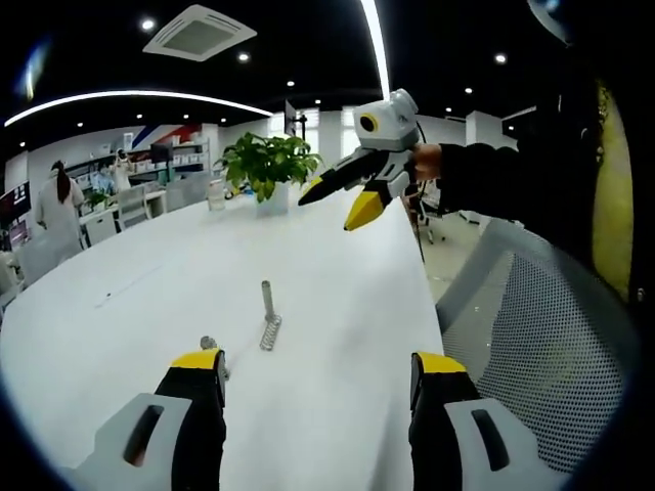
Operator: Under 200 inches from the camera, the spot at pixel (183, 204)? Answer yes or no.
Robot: Yes.
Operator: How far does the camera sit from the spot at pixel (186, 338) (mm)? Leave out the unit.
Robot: 229
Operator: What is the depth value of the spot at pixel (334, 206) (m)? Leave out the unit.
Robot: 0.975
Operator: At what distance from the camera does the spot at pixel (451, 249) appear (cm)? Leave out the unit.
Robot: 270.3
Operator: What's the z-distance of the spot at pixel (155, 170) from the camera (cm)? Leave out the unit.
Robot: 373.2
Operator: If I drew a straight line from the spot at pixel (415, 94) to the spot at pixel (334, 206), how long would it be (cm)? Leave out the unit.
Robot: 469.4
